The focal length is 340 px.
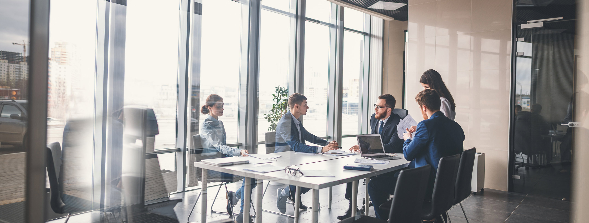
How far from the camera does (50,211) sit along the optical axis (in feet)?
5.16

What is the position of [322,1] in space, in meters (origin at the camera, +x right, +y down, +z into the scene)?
(0.52, -2.07, 6.39)

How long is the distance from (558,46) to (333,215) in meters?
3.96

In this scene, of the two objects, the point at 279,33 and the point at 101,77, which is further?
the point at 279,33

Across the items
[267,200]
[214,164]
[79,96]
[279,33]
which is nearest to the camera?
[79,96]

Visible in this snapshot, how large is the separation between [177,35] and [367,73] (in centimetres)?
554

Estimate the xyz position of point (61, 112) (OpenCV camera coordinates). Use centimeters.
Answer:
(-130, 0, 190)

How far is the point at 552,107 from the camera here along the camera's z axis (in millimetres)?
4855

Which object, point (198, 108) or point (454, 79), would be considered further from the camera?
point (454, 79)

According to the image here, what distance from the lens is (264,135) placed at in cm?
468

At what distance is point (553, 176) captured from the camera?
15.8 feet

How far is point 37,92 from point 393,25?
294 inches

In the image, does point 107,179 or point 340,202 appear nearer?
point 107,179

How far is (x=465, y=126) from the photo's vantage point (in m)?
5.61

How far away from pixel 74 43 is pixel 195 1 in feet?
4.45

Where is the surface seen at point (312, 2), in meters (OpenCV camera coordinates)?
(0.32, -1.97, 6.18)

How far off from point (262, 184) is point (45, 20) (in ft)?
6.14

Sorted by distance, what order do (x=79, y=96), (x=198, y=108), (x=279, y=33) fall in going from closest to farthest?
1. (x=79, y=96)
2. (x=198, y=108)
3. (x=279, y=33)

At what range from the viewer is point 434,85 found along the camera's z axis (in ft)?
12.2

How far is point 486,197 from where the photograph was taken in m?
4.85

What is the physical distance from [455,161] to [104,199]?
8.13ft

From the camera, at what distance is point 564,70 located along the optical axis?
4.71 m

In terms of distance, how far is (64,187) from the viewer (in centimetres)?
188
